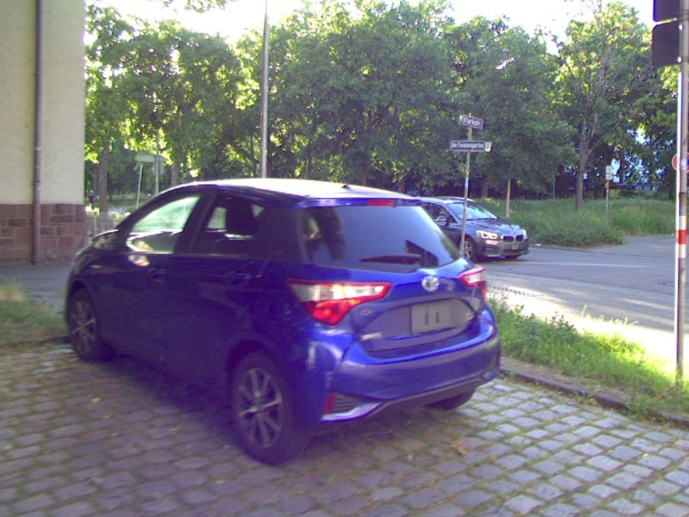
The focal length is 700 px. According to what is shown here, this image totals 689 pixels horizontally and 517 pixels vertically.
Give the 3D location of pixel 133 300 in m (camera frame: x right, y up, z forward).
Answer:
(-1.48, -0.27, 5.00)

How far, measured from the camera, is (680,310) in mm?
9557

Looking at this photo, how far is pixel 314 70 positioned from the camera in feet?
103

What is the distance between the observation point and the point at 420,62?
32415mm

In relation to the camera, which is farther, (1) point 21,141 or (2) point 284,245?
(1) point 21,141

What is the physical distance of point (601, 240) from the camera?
22901 mm

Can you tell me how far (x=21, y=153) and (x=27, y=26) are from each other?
85.4 inches

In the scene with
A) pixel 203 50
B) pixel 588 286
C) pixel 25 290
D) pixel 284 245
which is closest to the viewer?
pixel 284 245

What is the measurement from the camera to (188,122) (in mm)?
25492

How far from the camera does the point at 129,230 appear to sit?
17.4 feet

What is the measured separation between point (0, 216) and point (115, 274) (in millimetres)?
8201

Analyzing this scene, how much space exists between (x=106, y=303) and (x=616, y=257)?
1555 cm

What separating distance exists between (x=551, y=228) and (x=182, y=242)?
20522 millimetres

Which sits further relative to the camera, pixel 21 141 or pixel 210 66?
pixel 210 66

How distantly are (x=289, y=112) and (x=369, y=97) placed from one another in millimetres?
10350

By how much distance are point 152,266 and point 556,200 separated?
38.3m

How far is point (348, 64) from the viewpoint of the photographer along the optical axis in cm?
3382

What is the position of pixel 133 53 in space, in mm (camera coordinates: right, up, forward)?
(-7873, 7346, 25630)

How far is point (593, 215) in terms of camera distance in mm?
29057

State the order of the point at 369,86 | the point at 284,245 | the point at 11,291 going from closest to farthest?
the point at 284,245 → the point at 11,291 → the point at 369,86

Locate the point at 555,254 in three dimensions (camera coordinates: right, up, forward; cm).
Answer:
(565, 10, 1875)

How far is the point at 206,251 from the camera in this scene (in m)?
4.47

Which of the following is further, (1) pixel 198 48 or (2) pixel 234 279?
(1) pixel 198 48
